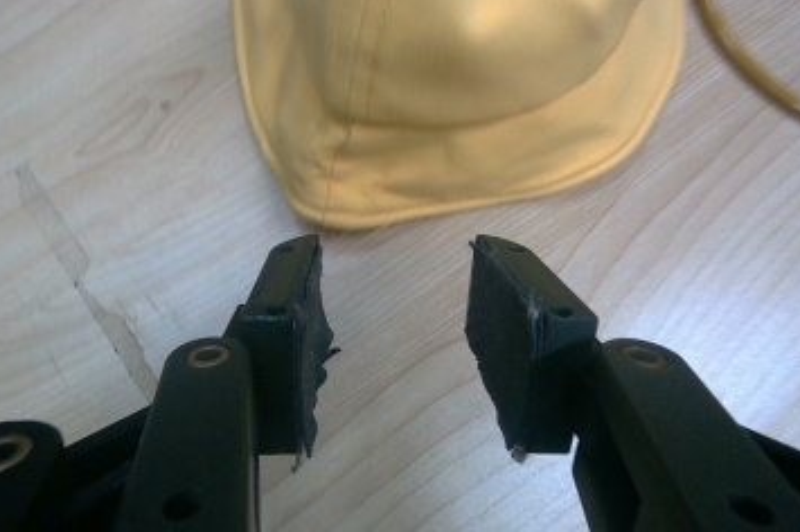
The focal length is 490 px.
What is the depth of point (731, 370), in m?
0.166
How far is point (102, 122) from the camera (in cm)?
20.2
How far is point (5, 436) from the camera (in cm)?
5.8
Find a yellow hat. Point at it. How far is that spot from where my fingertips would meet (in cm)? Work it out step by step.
Where the fingertips would meet: at (393, 294), depth ≈ 11.4 cm
Yellow hat: at (442, 100), depth ≈ 13.8 cm
Ahead = object depth − fingertip depth = 13.8 − 11.4 = 2.4 cm
Right of the fingertips ≈ 1.6 cm
Down from the fingertips ≈ -5.3 cm
Distance = √(ahead² + right² + down²) = √(2.4² + 1.6² + (-5.3)²) = 6.0 cm
